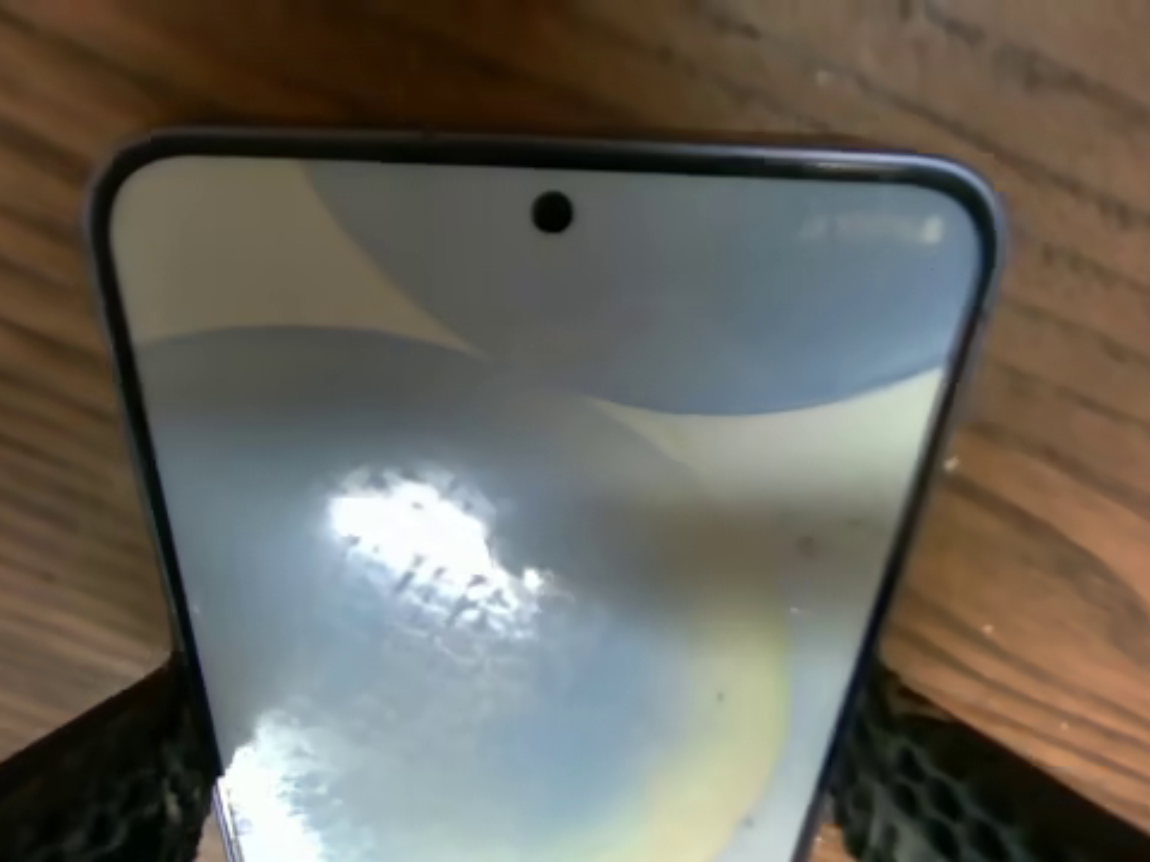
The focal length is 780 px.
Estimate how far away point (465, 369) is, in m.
0.069
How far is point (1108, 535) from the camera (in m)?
0.091
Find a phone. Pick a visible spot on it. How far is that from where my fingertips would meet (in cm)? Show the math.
Where the fingertips would meet: pixel (528, 707), depth ≈ 9.5 cm
Phone: pixel (547, 480), depth ≈ 7.4 cm
Forward = object depth - fingertip depth = 7.4 - 9.5 = -2.1 cm
Right of the fingertips ≈ 0.2 cm
Down from the fingertips ≈ -2.9 cm
Total distance = √(forward² + right² + down²) = √((-2.1)² + 0.2² + (-2.9)²) = 3.6 cm
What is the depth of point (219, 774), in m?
0.093
